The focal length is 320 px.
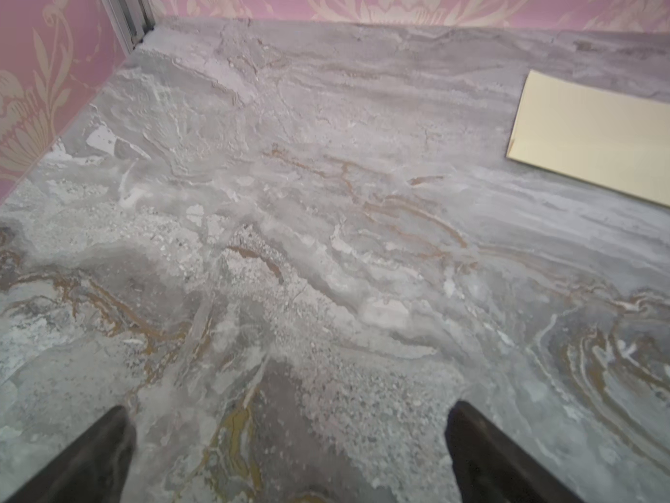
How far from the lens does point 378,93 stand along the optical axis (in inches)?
10.59

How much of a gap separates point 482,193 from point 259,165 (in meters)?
0.14

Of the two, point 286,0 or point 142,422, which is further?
point 286,0

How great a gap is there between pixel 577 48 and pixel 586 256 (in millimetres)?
230

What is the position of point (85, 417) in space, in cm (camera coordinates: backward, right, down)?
(-13.0, -10.8, 6.7)

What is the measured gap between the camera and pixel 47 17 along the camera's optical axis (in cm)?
26.1

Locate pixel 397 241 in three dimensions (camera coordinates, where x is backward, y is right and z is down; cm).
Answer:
(-19.1, 3.4, -0.6)

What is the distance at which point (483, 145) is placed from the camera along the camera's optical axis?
23.9cm

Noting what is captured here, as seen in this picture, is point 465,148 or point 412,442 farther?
point 465,148

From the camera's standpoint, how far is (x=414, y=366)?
0.509 feet

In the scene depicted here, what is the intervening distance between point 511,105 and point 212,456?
0.961 ft

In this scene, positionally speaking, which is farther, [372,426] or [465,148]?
[465,148]

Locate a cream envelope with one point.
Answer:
(634, 171)

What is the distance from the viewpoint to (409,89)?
0.27 m

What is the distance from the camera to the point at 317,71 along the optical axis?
0.932 ft

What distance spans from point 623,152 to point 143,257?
1.015 ft

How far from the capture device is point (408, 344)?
160 mm

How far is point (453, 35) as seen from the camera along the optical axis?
0.33m
